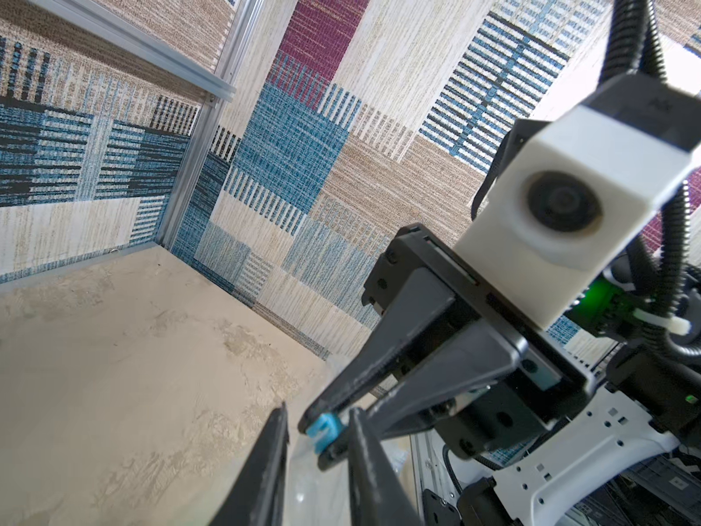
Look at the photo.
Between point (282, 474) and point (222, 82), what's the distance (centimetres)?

It's about 65.5 centimetres.

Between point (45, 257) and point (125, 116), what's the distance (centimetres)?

It's about 26.4 centimetres.

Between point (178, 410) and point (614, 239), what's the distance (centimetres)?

It's about 48.5 centimetres.

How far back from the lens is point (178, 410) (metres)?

It's roughly 0.398 metres from the lens.

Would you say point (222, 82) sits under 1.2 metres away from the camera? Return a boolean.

True

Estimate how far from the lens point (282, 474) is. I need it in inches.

Somewhere near 2.9 inches.

